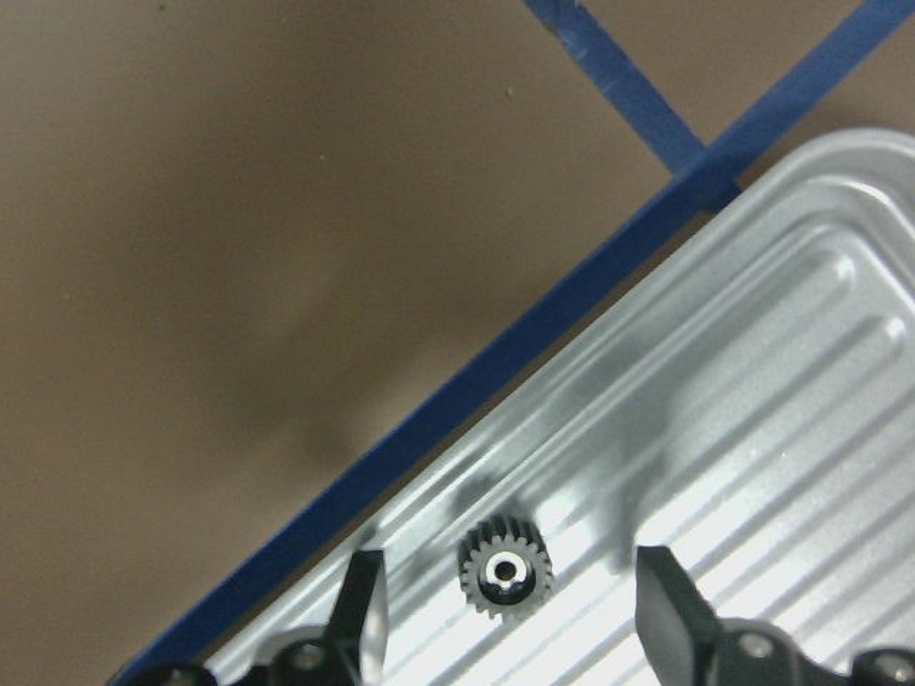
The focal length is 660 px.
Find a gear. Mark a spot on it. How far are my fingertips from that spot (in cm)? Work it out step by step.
Where the fingertips would meet: pixel (510, 587), depth: about 16.0 cm
Gear: pixel (503, 560), depth: about 15.3 cm
Forward = object depth - fingertip depth = 15.3 - 16.0 = -0.7 cm
Right of the fingertips: about -0.2 cm
Down from the fingertips: about -0.8 cm
Straight-line distance = sqrt(forward^2 + right^2 + down^2) = sqrt((-0.7)^2 + (-0.2)^2 + (-0.8)^2) = 1.1 cm
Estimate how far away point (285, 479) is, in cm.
16.5
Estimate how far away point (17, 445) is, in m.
0.165
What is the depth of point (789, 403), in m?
0.161
